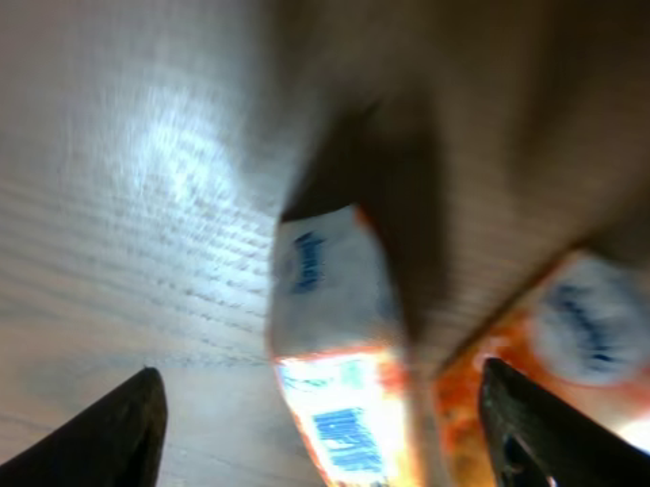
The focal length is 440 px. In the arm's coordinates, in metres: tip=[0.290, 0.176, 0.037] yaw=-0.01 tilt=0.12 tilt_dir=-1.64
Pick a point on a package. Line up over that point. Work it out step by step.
Package: at (580, 333)
Spot straight below the gripper: (312, 391)
Offset right in the image ≈ 0.071 m
Offset up in the image ≈ -0.002 m
Image right, in the arm's axes = (cos(yaw), sin(yaw)) = (cos(-0.01), sin(-0.01)) = (1.000, -0.010)
Image up, in the arm's axes = (-sin(yaw), cos(yaw)) = (0.010, 1.000)
Move = offset right × image right + offset up × image up = 0.071 × (1.000, -0.010) + (-0.002) × (0.010, 1.000) = (0.071, -0.003) m
Goal = tip + move = (0.290, 0.176) + (0.071, -0.003) = (0.361, 0.173) m
Length of the move = √(0.071² + (-0.003)²) = 0.071 m
Lined up before moving (within 0.02 m)? 0.071 ≥ 0.02, so no
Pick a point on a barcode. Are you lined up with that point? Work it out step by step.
Barcode: at (345, 434)
Spot straight below the gripper: (312, 391)
Offset right in the image ≈ 0.008 m
Offset up in the image ≈ -0.015 m
Image right, in the arm's axes = (cos(yaw), sin(yaw)) = (cos(-0.01), sin(-0.01)) = (1.000, -0.010)
Image up, in the arm's axes = (-sin(yaw), cos(yaw)) = (0.010, 1.000)
Move = offset right × image right + offset up × image up = 0.008 × (1.000, -0.010) + (-0.015) × (0.010, 1.000) = (0.008, -0.015) m
Goal = tip + move = (0.290, 0.176) + (0.008, -0.015) = (0.298, 0.161) m
Length of the move = √(0.008² + (-0.015)²) = 0.017 m
Lined up (within 0.02 m)? 0.017 < 0.02, so yes
